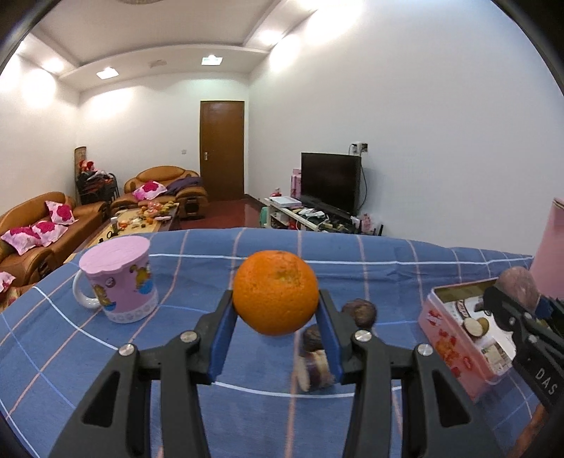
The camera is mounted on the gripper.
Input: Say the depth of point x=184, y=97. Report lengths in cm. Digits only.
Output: 319.6
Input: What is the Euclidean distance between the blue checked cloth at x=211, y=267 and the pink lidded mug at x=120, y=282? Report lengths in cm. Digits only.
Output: 13.4
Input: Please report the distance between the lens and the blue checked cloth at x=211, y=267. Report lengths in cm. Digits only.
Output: 29.7
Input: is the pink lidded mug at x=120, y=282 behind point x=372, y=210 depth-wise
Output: no
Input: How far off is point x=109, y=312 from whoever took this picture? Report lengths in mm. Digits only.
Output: 196
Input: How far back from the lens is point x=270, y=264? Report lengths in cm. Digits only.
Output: 10.5
